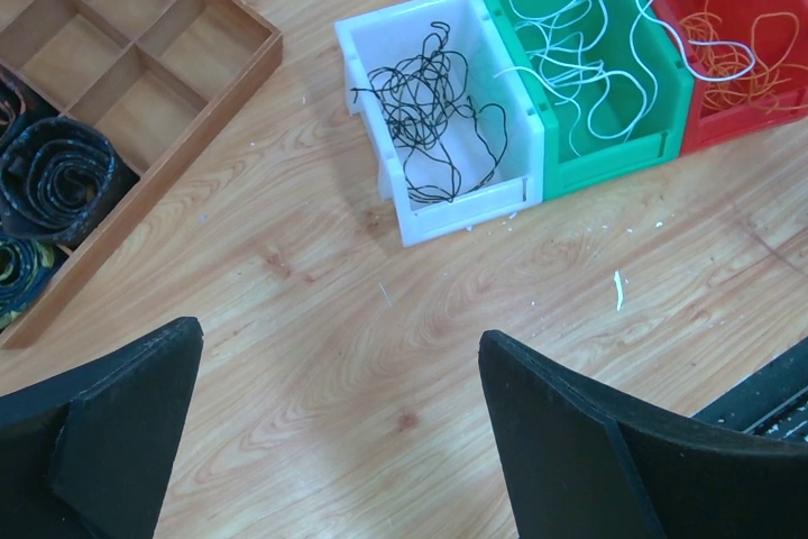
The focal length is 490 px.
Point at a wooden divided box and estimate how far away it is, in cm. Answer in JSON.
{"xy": [148, 67], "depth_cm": 43.8}
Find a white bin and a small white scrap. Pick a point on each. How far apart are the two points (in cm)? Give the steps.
White bin: at (383, 34), depth ≈ 39.3 cm
Small white scrap: at (617, 280), depth ≈ 40.5 cm
Difference in the image plane ≈ 28.2 cm
Depth difference = 40.5 − 39.3 = 1.2 cm
Distance = √(difference in the image plane² + depth difference²) = √(28.2² + 1.2²) = 28.2 cm
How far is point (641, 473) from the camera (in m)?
0.069
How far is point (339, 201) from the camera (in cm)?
43.1
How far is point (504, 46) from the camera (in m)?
0.373
